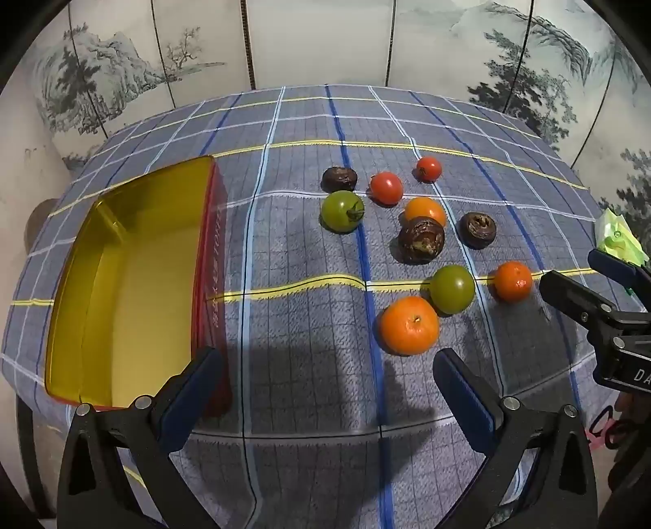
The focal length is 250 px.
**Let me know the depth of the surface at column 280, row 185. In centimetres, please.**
25.5 cm.

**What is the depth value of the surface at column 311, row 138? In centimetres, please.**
31.5 cm.

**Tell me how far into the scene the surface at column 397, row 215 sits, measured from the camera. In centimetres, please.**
23.5 cm.

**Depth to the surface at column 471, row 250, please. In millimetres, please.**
214 mm.

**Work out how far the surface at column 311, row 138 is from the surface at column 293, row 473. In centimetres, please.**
37.1 cm.

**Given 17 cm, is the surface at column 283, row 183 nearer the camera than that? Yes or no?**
No.

